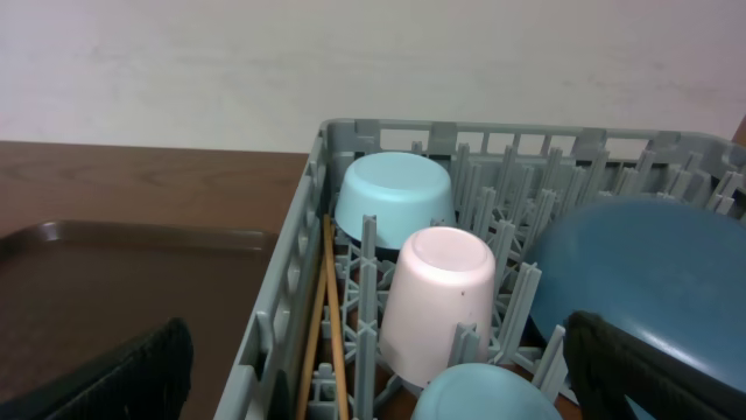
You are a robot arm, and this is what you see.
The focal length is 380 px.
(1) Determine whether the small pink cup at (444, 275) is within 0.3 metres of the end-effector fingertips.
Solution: Yes
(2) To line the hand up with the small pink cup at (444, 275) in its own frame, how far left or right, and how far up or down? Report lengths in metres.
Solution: The sideways and vertical offset from the gripper's axis to the small pink cup at (444, 275) is 0.041 metres to the right and 0.049 metres down.
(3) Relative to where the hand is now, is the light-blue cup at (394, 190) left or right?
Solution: I'm going with right.
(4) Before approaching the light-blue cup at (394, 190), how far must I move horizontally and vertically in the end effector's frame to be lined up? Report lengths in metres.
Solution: The gripper should go 0.019 metres to the right and 0.047 metres down.
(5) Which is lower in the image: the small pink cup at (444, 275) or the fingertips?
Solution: In the image, the fingertips appear lower than the small pink cup at (444, 275).
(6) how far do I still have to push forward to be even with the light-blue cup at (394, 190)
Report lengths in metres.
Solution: 0.224 metres or so.
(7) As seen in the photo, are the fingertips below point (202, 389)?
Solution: No.
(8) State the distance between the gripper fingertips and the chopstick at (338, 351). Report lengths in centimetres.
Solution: Around 18.1 centimetres to the chopstick at (338, 351).
